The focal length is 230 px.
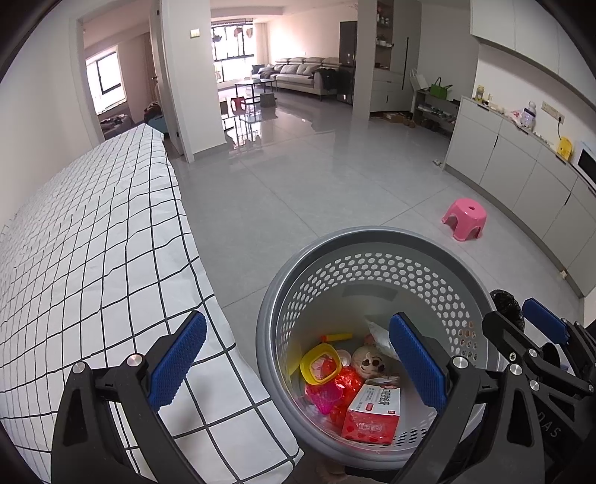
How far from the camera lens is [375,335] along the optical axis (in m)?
0.347

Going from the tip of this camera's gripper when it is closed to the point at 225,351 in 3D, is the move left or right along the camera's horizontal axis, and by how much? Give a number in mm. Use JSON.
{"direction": "left", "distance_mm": 52}

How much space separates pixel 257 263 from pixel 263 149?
1.397 meters

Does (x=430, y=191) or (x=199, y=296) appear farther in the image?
(x=430, y=191)

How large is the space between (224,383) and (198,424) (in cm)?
3.9

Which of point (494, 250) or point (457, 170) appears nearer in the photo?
point (494, 250)

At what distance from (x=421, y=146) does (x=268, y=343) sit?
288.4 centimetres

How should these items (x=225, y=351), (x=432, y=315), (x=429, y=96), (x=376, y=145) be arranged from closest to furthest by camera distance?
(x=225, y=351) < (x=432, y=315) < (x=376, y=145) < (x=429, y=96)

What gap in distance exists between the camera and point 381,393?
0.218 meters

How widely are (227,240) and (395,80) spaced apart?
10.996 feet

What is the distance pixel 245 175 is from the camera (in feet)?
5.698

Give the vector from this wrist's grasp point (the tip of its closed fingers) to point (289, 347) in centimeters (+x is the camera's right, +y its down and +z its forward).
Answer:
(-1.1, 8.9, 13.7)

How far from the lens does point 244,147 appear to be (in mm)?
2127

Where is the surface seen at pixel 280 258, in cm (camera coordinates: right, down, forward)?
(-9.3, 4.8, 116.8)

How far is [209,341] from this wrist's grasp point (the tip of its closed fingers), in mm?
78

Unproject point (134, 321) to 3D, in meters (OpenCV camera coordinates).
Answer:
(-0.147, 0.065, 0.158)

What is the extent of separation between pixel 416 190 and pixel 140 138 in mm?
1794

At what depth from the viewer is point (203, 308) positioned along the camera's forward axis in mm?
171

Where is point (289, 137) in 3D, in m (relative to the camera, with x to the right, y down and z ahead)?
(-0.100, -1.205, 2.266)

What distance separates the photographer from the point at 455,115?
2.407 metres

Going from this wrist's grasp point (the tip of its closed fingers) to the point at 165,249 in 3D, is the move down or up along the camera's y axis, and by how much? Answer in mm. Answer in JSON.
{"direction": "up", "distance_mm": 34}

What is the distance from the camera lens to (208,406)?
0.119m

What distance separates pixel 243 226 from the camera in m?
1.329

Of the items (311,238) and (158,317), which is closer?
(158,317)

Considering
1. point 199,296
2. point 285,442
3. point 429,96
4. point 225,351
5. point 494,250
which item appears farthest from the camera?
point 429,96

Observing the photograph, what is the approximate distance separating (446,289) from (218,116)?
7.506 ft

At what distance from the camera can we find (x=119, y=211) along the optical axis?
0.874 ft
